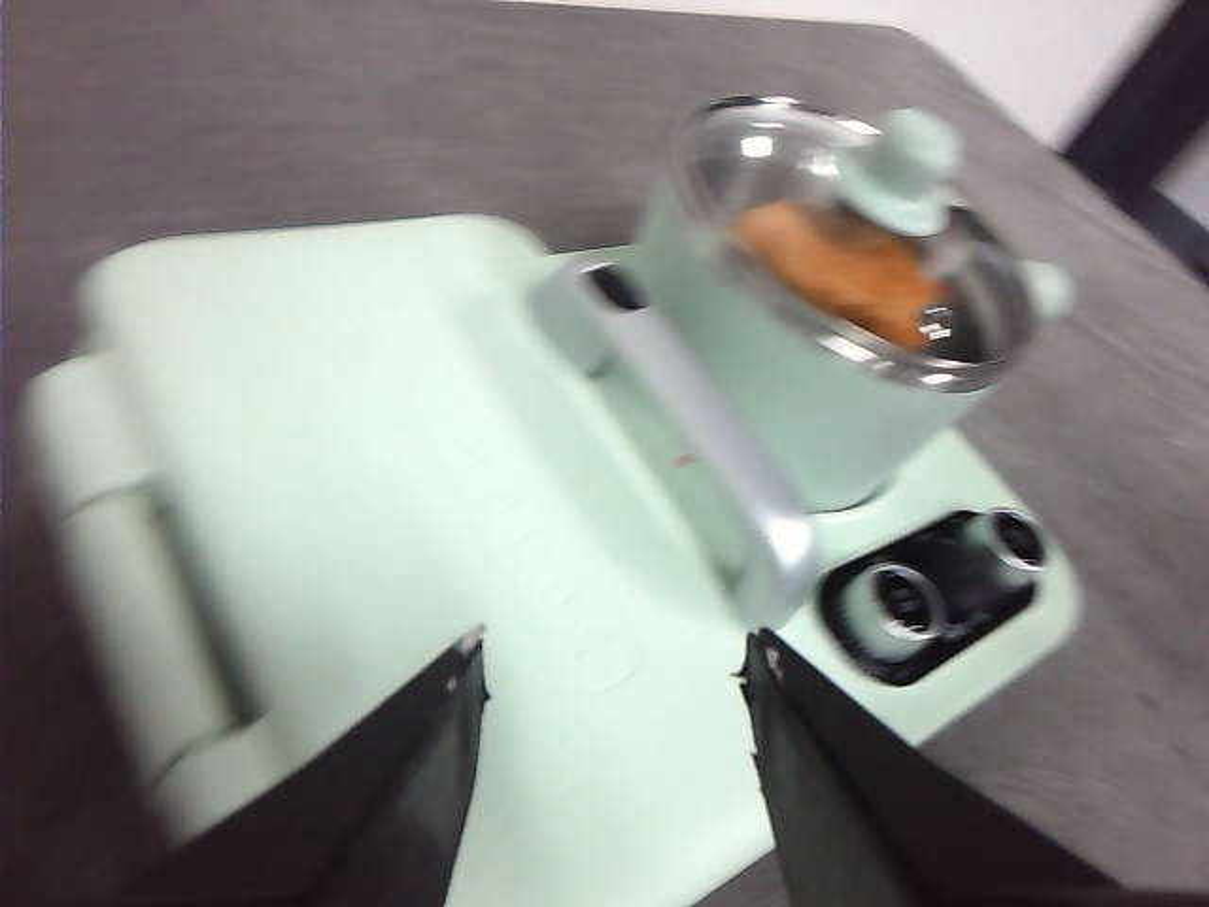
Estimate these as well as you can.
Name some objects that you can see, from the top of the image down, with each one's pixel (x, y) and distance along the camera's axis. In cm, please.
- orange toy food: [852, 269]; 33.3 cm
- mint green pot: [839, 407]; 30.6 cm
- mint green toy stove: [288, 469]; 25.2 cm

